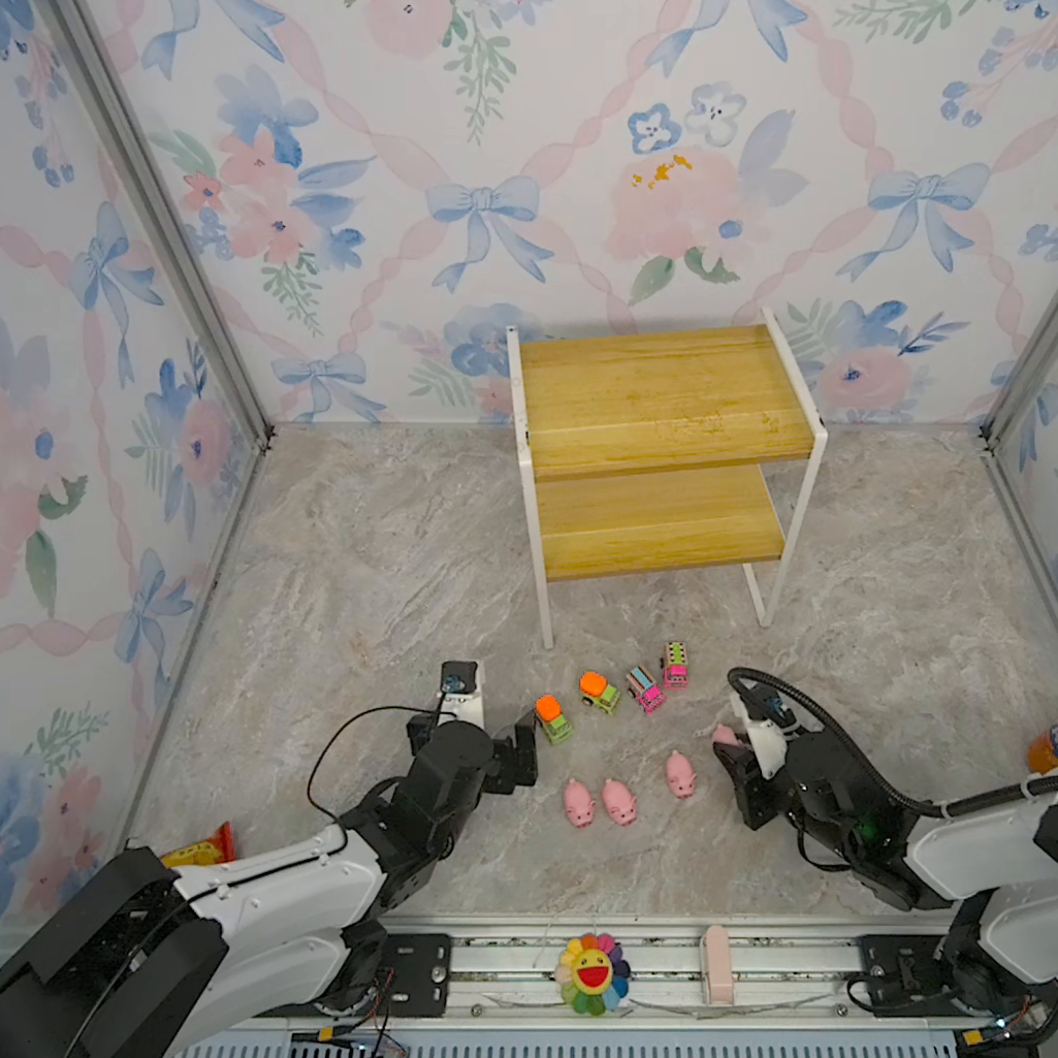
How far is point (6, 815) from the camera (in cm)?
72.4
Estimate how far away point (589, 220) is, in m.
1.00
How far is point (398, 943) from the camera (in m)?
0.77
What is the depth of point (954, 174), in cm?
94.1
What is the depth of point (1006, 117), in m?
0.88
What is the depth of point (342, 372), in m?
1.18
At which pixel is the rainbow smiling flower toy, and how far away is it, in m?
(594, 971), 0.751 m
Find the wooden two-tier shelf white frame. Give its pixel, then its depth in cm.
(633, 439), 76.1 cm
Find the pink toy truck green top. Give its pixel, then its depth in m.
(677, 670), 0.933 m
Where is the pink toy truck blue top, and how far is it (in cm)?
(640, 682), 92.2 cm
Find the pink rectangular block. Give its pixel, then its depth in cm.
(722, 989), 73.2 cm
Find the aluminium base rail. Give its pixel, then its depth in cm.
(843, 1005), 73.6 cm
